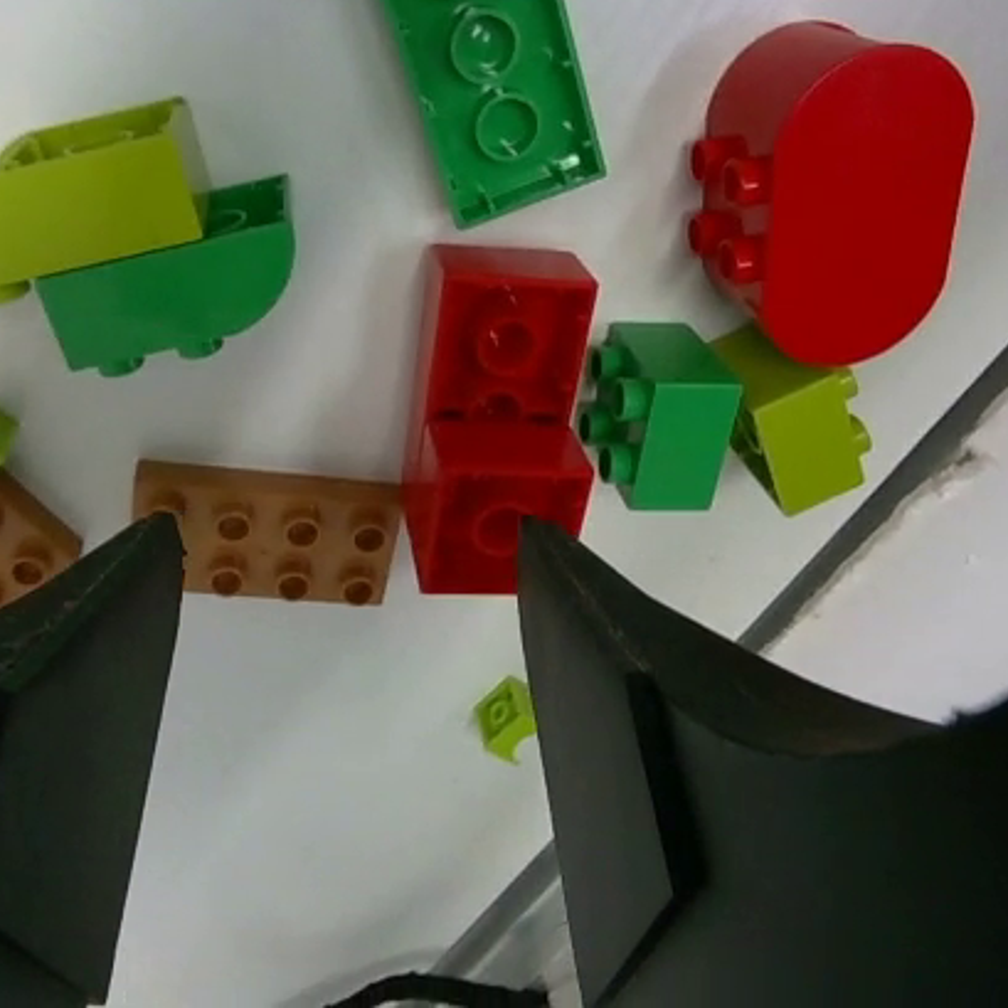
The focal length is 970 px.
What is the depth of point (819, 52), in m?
0.176
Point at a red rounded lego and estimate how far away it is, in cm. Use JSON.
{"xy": [831, 156], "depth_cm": 17.6}
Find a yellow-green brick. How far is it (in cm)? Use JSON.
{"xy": [799, 439], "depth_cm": 20.7}
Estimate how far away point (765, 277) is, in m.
0.187
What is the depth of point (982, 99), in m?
0.205
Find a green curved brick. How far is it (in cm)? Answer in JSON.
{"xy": [178, 299], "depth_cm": 17.7}
